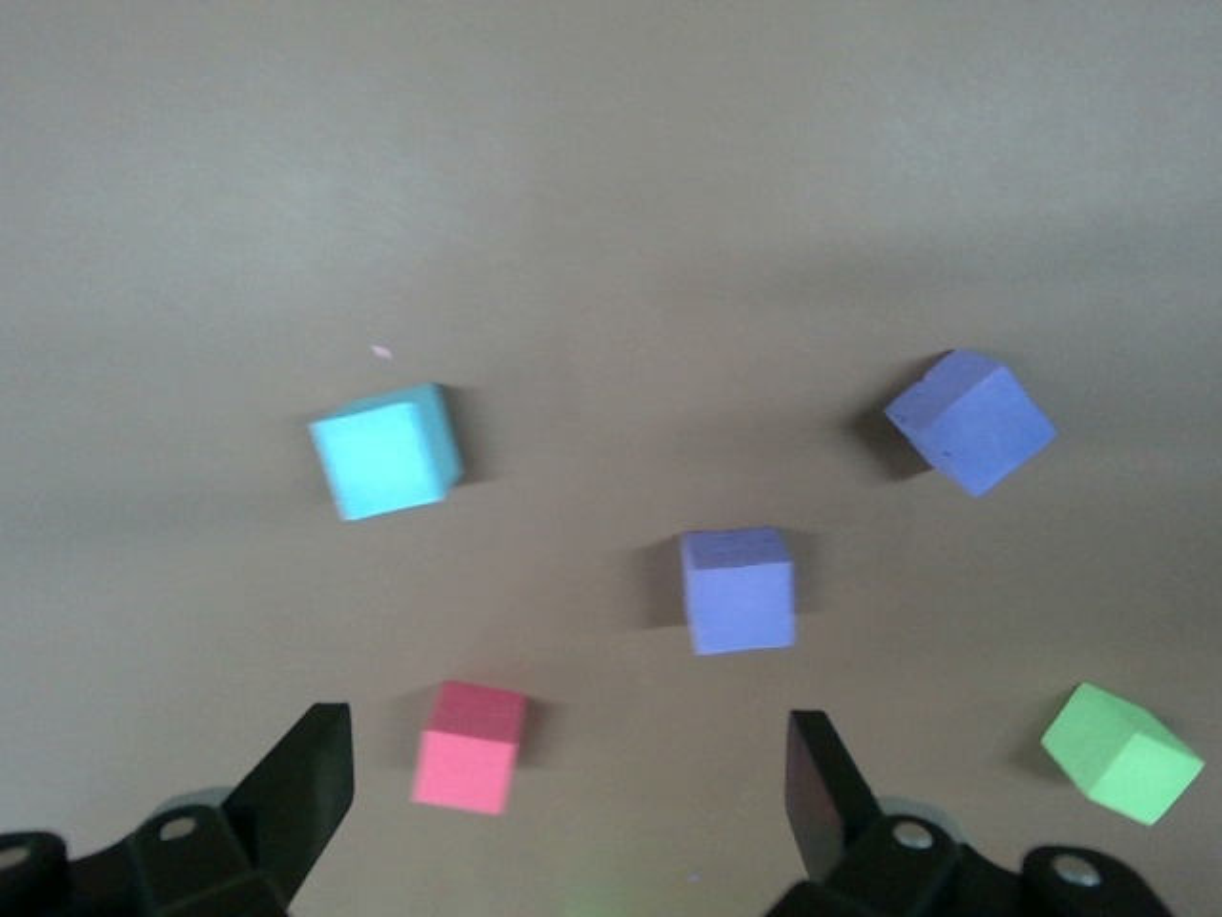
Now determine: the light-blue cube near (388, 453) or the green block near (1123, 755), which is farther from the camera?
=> Farther: the green block
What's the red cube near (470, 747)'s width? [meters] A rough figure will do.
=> 0.06 meters or so.
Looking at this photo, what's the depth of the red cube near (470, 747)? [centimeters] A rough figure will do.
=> Around 49 centimeters.
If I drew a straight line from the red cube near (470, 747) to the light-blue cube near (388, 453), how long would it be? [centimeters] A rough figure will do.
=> Roughly 21 centimeters in a straight line.
